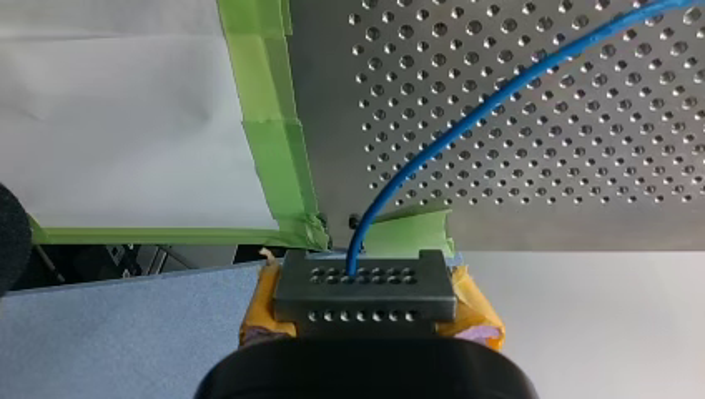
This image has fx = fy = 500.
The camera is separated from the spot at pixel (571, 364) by 0.813 meters.
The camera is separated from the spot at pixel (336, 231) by 0.452 meters.
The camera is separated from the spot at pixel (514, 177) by 0.386 meters.
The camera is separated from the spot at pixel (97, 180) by 0.436 meters.
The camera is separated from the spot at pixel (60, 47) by 0.344 meters.
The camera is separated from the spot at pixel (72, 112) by 0.384 meters.
